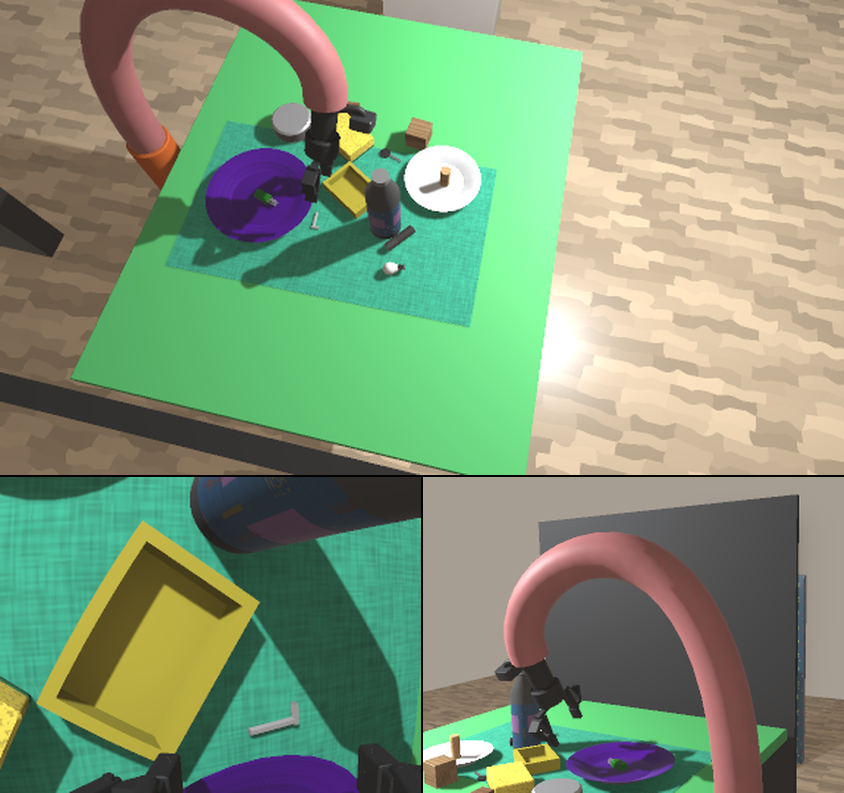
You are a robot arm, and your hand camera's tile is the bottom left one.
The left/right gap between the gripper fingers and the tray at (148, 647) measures 6.3 centimeters left.
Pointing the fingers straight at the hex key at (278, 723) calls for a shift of 1.0 centimeters right and 0.2 centimeters up.
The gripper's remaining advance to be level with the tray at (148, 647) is 4.0 centimeters.
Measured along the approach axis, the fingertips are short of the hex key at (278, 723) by 7.6 centimeters.
